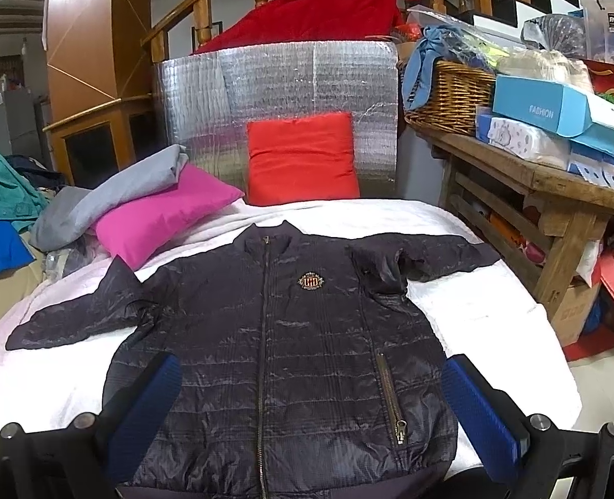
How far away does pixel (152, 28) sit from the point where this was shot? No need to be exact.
It's roughly 39 inches from the lens.
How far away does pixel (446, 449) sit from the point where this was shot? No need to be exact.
It's roughly 12 inches from the lens.
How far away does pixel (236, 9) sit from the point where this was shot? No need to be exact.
It's roughly 131 inches from the lens.
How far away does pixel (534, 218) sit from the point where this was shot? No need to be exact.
It's roughly 31 inches from the lens.
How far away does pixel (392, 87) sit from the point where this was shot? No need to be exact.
It's roughly 42 inches from the lens.
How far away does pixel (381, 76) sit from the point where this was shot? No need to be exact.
It's roughly 42 inches from the lens.
